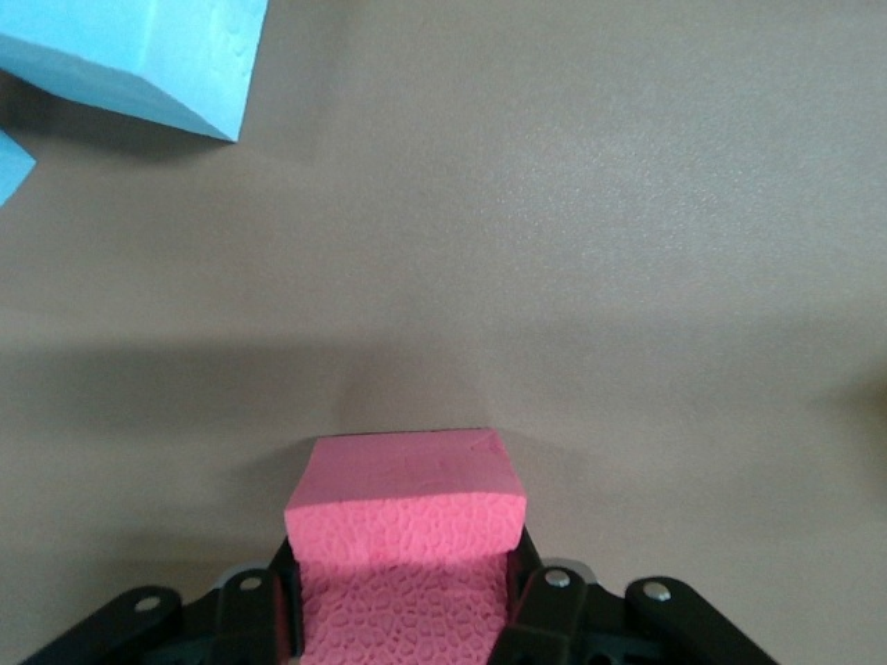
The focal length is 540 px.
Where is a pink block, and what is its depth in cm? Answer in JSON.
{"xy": [405, 522], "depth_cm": 12.2}
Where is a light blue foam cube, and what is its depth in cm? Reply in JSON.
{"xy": [161, 61], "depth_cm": 12.3}
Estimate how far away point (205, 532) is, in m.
0.188
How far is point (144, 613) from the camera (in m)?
0.103
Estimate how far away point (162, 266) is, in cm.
17.8
